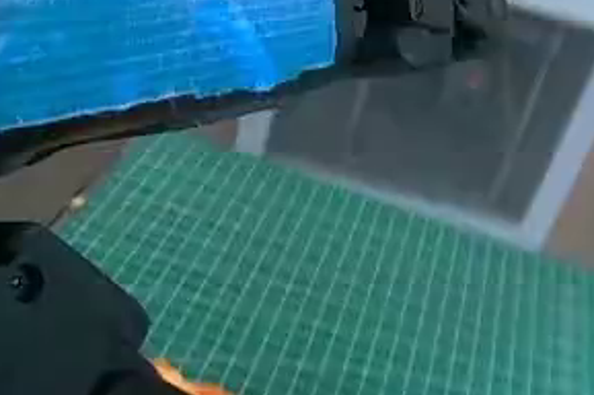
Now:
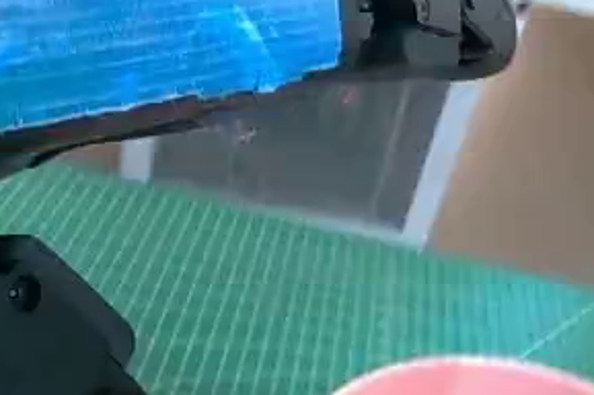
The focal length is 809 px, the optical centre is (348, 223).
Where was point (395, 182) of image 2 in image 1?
[521, 175]
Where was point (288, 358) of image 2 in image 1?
[435, 392]
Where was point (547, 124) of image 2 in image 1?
out of view
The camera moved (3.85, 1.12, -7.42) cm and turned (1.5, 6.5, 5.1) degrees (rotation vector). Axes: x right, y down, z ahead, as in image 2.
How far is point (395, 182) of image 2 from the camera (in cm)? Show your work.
Same point in image 1: (521, 175)
Lens distortion: small
Without the rotation = (521, 175) rotated by (-1.5, -6.5, -5.1) degrees = (423, 186)
Disparity in x = 423 - 395 = 28 px
Pixels from centre = 423 - 348 = 75 px
Depth = (focal length * move right - pixels from centre * move ahead) / disparity = (809 * 3.85 - 75 * (-7.42)) / 28 = (3114.65 - (-556.5)) / 28 = 3671.15 / 28 = 131.1 cm
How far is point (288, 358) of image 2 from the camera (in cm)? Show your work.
Same point in image 1: (435, 392)
Lens distortion: small
Without the rotation = (435, 392) rotated by (-1.5, -6.5, -5.1) degrees = (359, 409)
Disparity in x = 359 - 288 = 71 px
Pixels from centre = 359 - 348 = 11 px
Depth = (focal length * move right - pixels from centre * move ahead) / disparity = (809 * 3.85 - 11 * (-7.42)) / 71 = (3114.65 - (-81.62)) / 71 = 3196.27 / 71 = 45.0 cm
